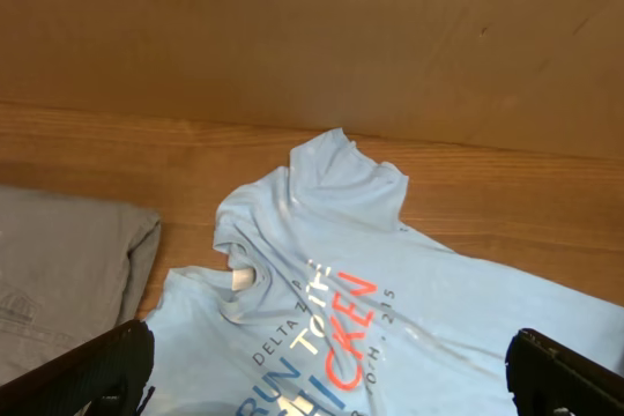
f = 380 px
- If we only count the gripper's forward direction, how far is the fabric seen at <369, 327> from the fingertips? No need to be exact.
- around 31 cm
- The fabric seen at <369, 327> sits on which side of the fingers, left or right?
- right
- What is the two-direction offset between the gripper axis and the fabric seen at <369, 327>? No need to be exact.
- 5 cm right, 29 cm down
